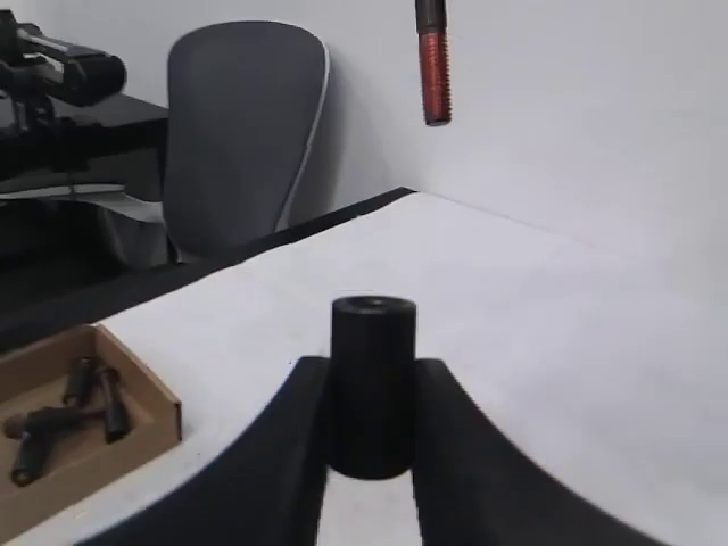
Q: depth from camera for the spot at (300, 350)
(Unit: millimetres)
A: 554
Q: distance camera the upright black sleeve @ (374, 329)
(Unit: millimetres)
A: 106
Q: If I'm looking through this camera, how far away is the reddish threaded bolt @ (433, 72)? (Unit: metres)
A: 0.172
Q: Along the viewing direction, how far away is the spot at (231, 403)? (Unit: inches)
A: 19.1
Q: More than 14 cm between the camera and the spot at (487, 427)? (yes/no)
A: No.
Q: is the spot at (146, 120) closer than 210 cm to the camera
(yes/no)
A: Yes.
